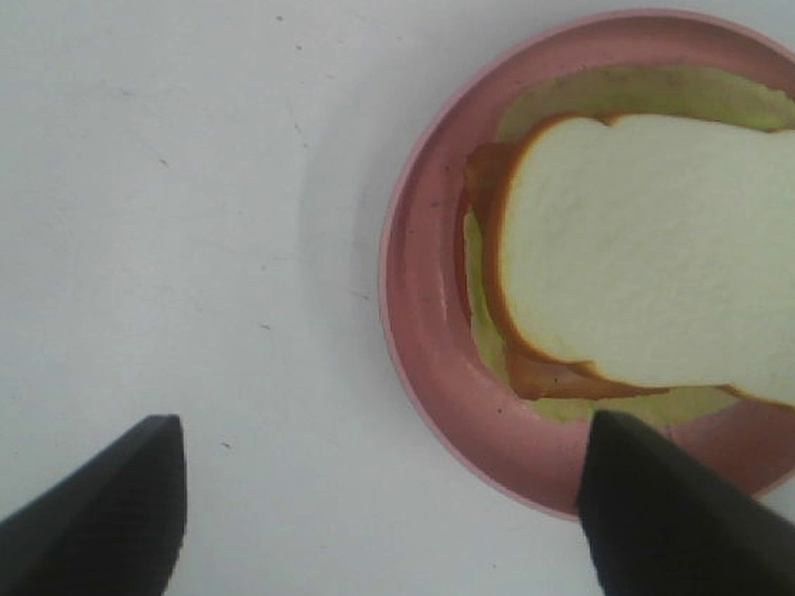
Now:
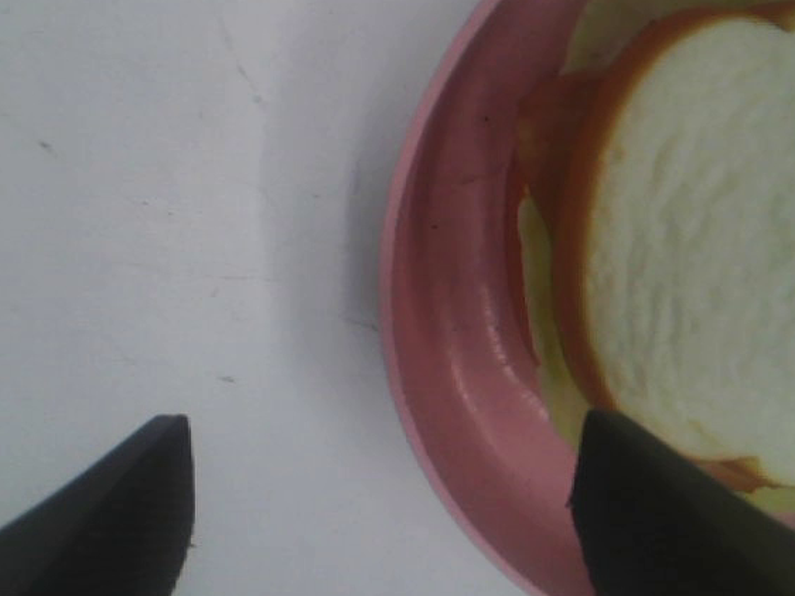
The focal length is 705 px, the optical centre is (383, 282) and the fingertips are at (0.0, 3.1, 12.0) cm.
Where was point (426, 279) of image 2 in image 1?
[404, 266]
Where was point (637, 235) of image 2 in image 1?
[528, 229]
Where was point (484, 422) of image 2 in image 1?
[437, 362]
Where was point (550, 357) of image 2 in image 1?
[479, 307]
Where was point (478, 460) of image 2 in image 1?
[432, 386]
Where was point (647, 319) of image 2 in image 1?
[532, 277]
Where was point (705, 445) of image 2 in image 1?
[563, 352]
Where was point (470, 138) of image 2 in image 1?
[437, 179]
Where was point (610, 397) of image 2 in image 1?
[511, 321]
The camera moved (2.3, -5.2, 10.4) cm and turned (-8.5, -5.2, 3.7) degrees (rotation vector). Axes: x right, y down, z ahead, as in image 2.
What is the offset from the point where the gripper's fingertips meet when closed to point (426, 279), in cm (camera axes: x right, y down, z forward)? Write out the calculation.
Match in image 1: (404, 266)
Lens distortion: small
Without the rotation = (404, 266) rotated by (8.5, 5.2, -3.7) degrees = (465, 156)
Shift in y = 156 − 279 = -123 px
Pixels from centre = 156 − 282 = -126 px
Depth = (focal length × move down − pixels from centre × move ahead) ÷ shift = (705 × (-5.2) − (-126) × 10.4) ÷ (-123) = (-3666 − (-1310.4)) ÷ (-123) = -2355.6 ÷ (-123) = 19.2 cm
Right of the camera = (x − centre x) × depth ÷ focal length = (426 − 383) × 19.2 ÷ 705 = 1.2 cm
Down from the camera = (y − centre y) × depth ÷ focal length = (279 − 282) × 19.2 ÷ 705 = -0.1 cm
Offset = (right, down, depth) − fingertips = (1.2, -0.1, 19.2) − (0.0, 3.1, 12.0) = (1.2, -3.2, 7.2) cm
Between the fingers? no
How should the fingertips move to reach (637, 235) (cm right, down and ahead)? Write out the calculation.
Match in image 1: (528, 229)
Lens distortion: small
Without the rotation = (528, 229) rotated by (8.5, 5.2, -3.7) degrees = (593, 107)
Shift in y = 107 − 235 = -128 px
Pixels from centre = 107 − 282 = -175 px
Depth = (focal length × move down − pixels from centre × move ahead) ÷ shift = (705 × (-5.2) − (-175) × 10.4) ÷ (-128) = (-3666 − (-1820)) ÷ (-128) = -1846 ÷ (-128) = 14.4 cm
Right of the camera = (x − centre x) × depth ÷ focal length = (637 − 383) × 14.4 ÷ 705 = 5.2 cm
Down from the camera = (y − centre y) × depth ÷ focal length = (235 − 282) × 14.4 ÷ 705 = -1.0 cm
Offset = (right, down, depth) − fingertips = (5.2, -1.0, 14.4) − (0.0, 3.1, 12.0) = (5.2, -4.1, 2.4) cm
Between the fingers? no
